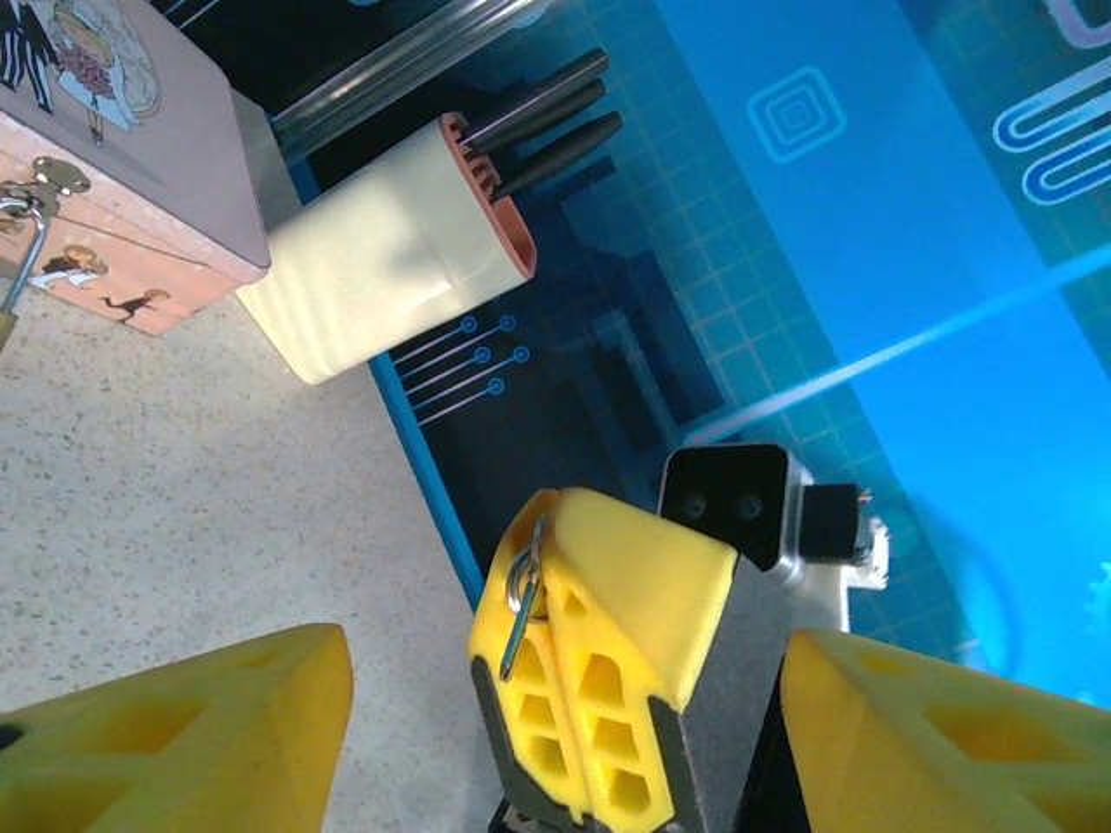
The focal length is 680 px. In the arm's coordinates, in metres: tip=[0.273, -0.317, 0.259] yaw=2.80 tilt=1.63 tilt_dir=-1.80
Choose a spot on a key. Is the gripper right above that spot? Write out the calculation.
Key: at (523, 604)
Where the gripper would land: left of the image
Offset right in the image ≈ 0.004 m
Offset up in the image ≈ 0.025 m
Image right, in the arm's axes = (cos(yaw), sin(yaw)) = (cos(2.80), sin(2.80)) = (-0.942, 0.335)
Image up, in the arm's axes = (-sin(yaw), cos(yaw)) = (-0.335, -0.942)
Move = offset right * image right + offset up * image up = 0.004 * (-0.942, 0.335) + 0.025 * (-0.335, -0.942) = (-0.012, -0.022) m
New position = tip + move = (0.273, -0.317) + (-0.012, -0.022) = (0.261, -0.339) m
Length of the move = sqrt((-0.012)^2 + (-0.022)^2) = 0.025 m
Lined up (within 0.02 m)? 0.025 >= 0.02, so no
